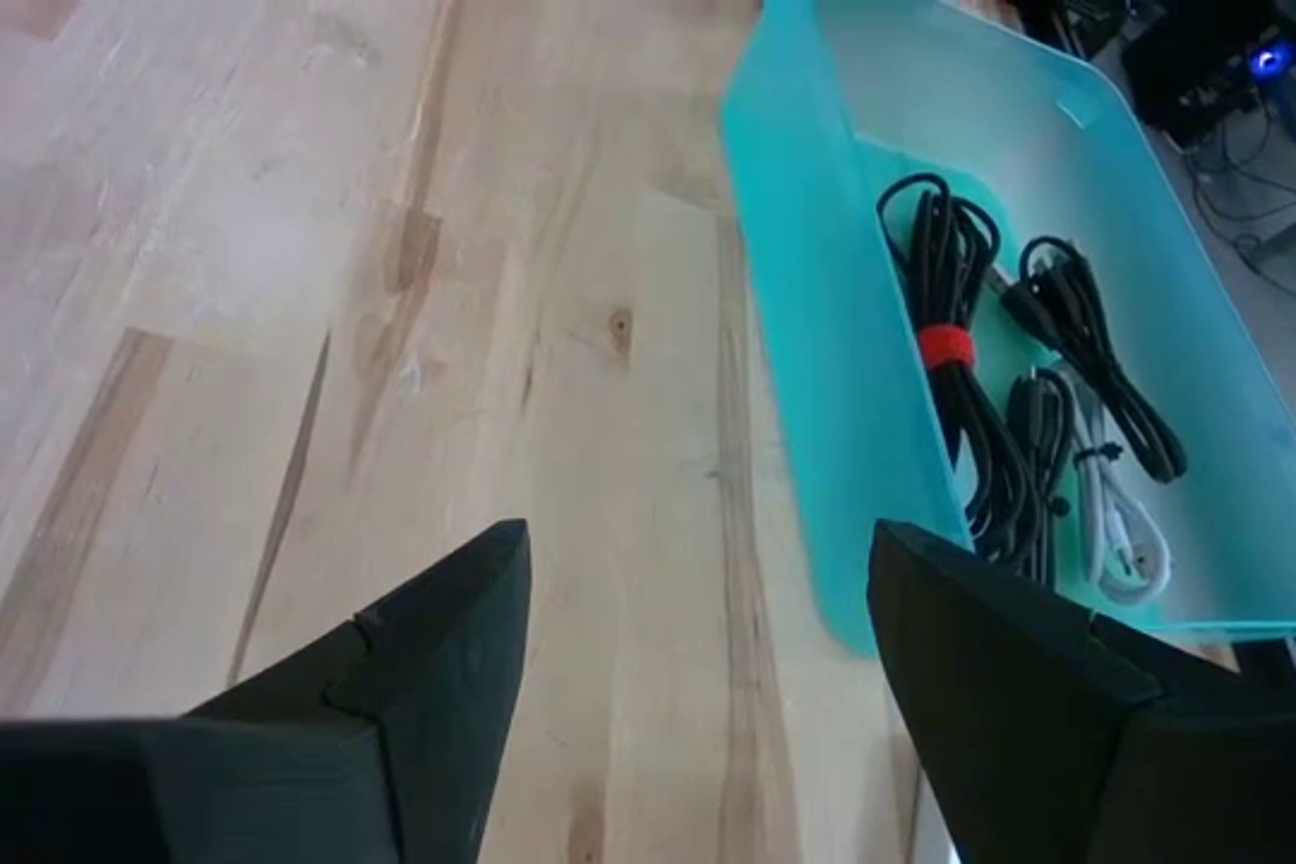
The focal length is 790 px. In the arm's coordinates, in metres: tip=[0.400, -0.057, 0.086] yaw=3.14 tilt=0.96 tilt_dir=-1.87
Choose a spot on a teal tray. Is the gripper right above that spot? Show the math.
Teal tray: pixel (836, 411)
Going straight down, the gripper lands at: (530, 698)
Offset right in the picture ~ 0.078 m
Offset up in the picture ~ 0.082 m
Picture right, in the arm's axes = (cos(yaw), sin(yaw)) = (cos(3.14), sin(3.14)) = (-1.000, 0.002)
Picture up, in the arm's axes = (-sin(yaw), cos(yaw)) = (-0.002, -1.000)
Move = offset right * picture right + offset up * picture up = 0.078 * (-1.000, 0.002) + 0.082 * (-0.002, -1.000) = (-0.078, -0.082) m
New position = tip + move = (0.400, -0.057) + (-0.078, -0.082) = (0.322, -0.139) m
Distance to move = sqrt((-0.078)**2 + (-0.082)**2) = 0.113 m
Lined up (within 0.02 m)? 0.113 >= 0.02, so no
